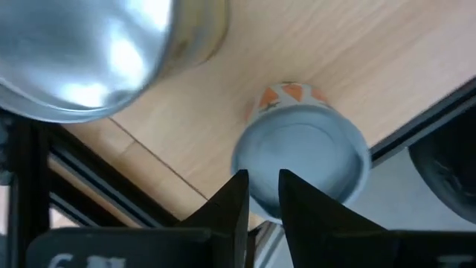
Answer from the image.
Lining the jaws up with the orange-label can near x=301, y=159 requires a translation of 20 mm right and 3 mm up.
Looking down the gripper's axis, the fingertips are behind the orange-label can near x=301, y=159 by 13 mm.
